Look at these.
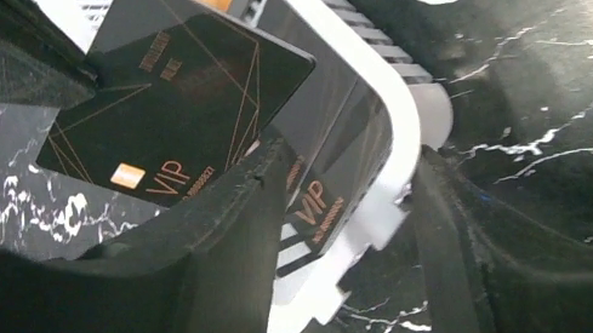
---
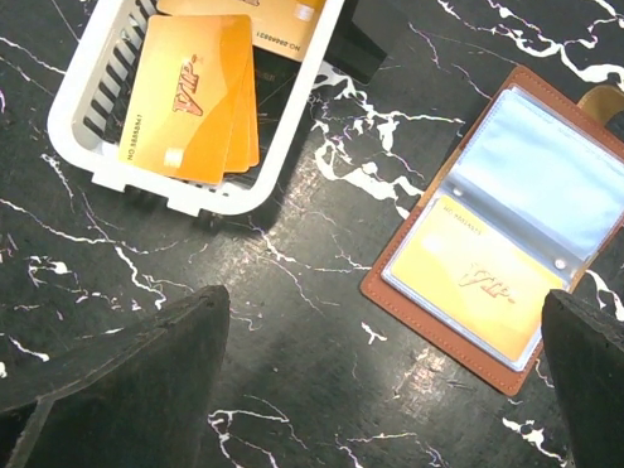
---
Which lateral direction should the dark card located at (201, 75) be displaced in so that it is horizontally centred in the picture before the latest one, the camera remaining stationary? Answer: right
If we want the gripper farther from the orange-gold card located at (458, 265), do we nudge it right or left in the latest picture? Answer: left
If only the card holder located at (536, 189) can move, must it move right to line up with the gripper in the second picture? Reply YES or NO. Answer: NO
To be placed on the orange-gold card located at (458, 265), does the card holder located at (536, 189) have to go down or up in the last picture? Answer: down
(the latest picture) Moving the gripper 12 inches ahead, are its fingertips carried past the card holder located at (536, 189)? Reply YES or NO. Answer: YES
